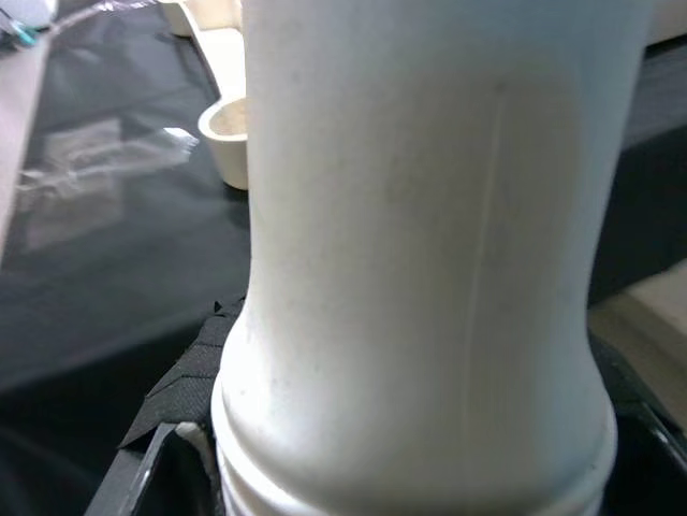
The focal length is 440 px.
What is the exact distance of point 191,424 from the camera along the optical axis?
2.42 inches

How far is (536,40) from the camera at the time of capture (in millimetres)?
43

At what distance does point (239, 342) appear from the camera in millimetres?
67

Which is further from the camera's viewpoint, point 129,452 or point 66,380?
point 66,380

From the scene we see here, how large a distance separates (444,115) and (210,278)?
176 millimetres

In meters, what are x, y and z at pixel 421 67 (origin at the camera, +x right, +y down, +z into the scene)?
(0.008, -0.020, 0.045)

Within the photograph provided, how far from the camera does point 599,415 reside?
0.065 m

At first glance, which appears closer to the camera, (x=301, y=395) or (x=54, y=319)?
(x=301, y=395)

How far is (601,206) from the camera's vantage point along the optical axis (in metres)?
0.060

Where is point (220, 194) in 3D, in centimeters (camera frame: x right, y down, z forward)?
(-7.3, -3.8, 25.0)

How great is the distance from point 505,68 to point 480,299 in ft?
0.088

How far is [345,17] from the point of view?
44 mm

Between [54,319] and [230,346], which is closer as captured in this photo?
[230,346]

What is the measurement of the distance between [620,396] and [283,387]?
50 millimetres

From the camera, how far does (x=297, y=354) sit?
6.0 centimetres

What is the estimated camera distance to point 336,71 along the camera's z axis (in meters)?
0.047

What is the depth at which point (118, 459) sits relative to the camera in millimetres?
60

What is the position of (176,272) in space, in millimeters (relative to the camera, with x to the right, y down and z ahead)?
(-83, 6, 210)

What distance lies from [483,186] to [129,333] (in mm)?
184

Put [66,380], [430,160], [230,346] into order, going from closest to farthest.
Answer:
[430,160]
[230,346]
[66,380]

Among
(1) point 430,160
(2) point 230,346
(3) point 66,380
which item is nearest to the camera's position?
(1) point 430,160

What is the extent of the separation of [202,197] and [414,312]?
21.9 centimetres

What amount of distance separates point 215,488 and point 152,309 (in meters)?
0.148
